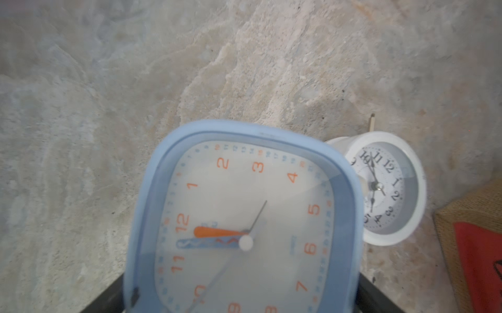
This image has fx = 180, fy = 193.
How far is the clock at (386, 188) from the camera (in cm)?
12.9
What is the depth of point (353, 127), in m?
0.181
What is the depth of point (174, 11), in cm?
16.4
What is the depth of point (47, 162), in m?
0.145
